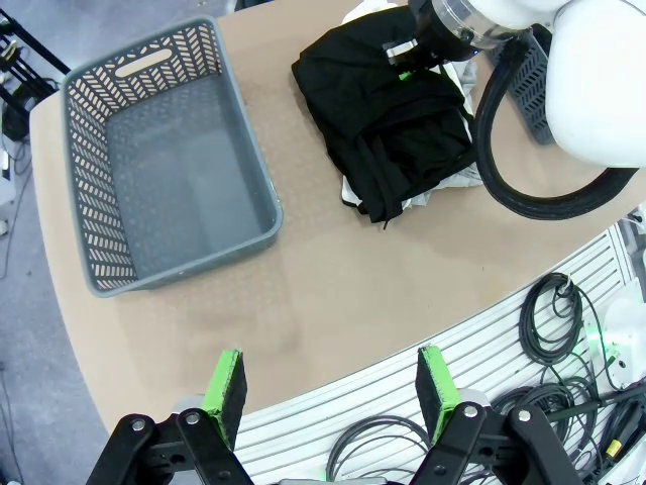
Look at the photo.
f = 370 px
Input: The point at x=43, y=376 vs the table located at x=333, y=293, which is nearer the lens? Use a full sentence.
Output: The point at x=43, y=376 and the table located at x=333, y=293 differ in depth, and the closer of them is the table located at x=333, y=293.
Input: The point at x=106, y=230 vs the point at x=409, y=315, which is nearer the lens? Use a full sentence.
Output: The point at x=106, y=230 and the point at x=409, y=315 differ in depth, and the closer of them is the point at x=106, y=230.
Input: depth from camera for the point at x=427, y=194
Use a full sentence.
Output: From the viewpoint of this photo, the point at x=427, y=194 is 0.490 meters away.
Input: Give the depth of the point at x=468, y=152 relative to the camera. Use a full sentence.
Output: From the lens, the point at x=468, y=152 is about 0.456 meters away.
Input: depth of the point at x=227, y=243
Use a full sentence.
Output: Seen from the camera, the point at x=227, y=243 lies at a depth of 0.464 meters.
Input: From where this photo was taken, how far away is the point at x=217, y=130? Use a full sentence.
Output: The photo places the point at x=217, y=130 at a depth of 0.485 meters.
